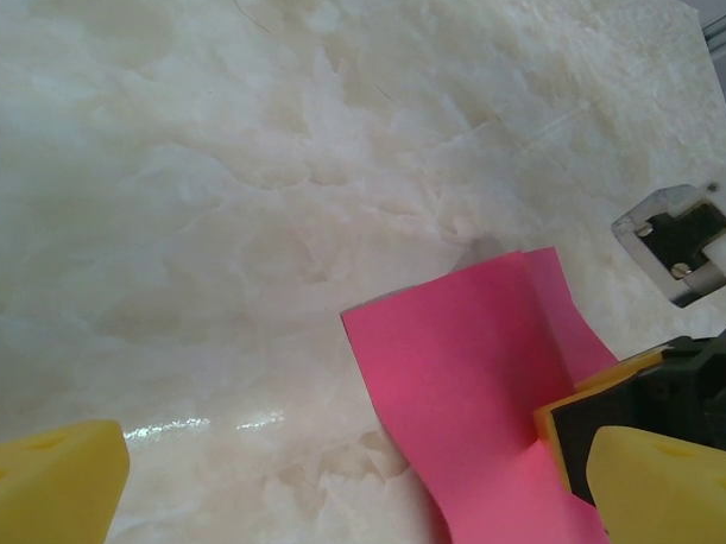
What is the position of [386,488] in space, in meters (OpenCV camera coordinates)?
(0.010, 0.088, 0.189)

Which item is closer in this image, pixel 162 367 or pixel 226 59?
pixel 162 367

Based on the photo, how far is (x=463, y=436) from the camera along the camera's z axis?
0.217m

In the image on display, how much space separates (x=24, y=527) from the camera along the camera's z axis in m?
0.066

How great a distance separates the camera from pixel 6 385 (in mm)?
130

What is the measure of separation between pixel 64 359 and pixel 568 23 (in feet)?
1.440

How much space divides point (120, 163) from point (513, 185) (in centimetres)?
22.0

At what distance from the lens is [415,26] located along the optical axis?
27.6 centimetres

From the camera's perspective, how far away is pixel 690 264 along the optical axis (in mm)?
159

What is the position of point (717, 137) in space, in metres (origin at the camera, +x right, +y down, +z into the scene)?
(0.410, -0.156, 0.544)

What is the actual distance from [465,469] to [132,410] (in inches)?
5.70

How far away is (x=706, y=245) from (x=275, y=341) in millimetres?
155

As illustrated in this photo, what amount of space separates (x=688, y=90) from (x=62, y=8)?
609mm

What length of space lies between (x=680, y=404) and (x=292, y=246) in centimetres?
14.7

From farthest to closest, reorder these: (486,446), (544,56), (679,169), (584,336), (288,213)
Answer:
(679,169) > (544,56) > (584,336) > (486,446) > (288,213)

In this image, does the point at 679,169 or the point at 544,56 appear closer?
the point at 544,56

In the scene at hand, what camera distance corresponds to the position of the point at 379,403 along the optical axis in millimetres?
197

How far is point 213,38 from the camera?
19.6 cm

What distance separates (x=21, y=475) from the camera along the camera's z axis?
0.219ft

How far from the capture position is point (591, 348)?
0.293m

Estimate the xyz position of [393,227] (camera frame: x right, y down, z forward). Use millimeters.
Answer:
(15, -21, 226)

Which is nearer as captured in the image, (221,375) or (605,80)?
(221,375)

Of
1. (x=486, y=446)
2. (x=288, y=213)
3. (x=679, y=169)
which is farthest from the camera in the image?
(x=679, y=169)
